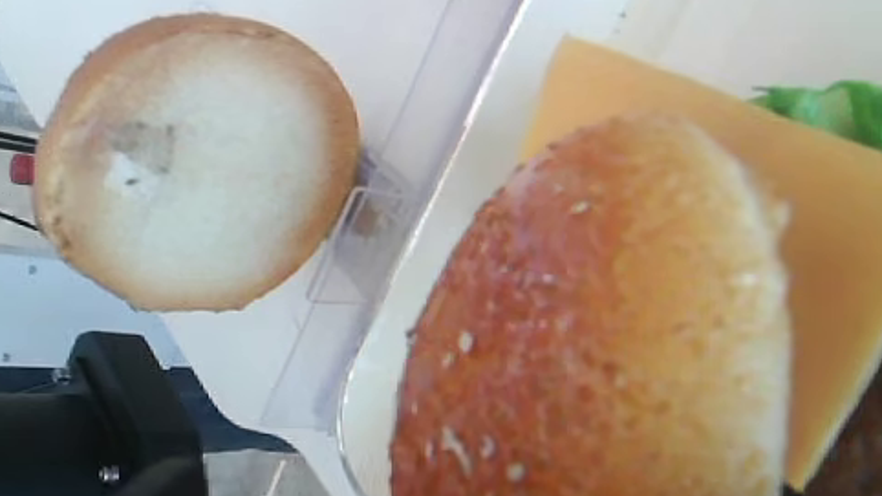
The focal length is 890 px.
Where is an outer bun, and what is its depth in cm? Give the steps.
Position in the image: (198, 152)
Opposite edges: (109, 290), (282, 31)
Apparent span = sqrt((282 - 109)**2 + (290 - 31)**2) = 311 px
True span ~ 9.1 cm
Depth = focal length * true span / apparent span = 890 * 9.1 / 311 = 26.0 cm
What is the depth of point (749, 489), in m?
0.094
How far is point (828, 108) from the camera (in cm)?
17.7
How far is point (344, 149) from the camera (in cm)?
29.0
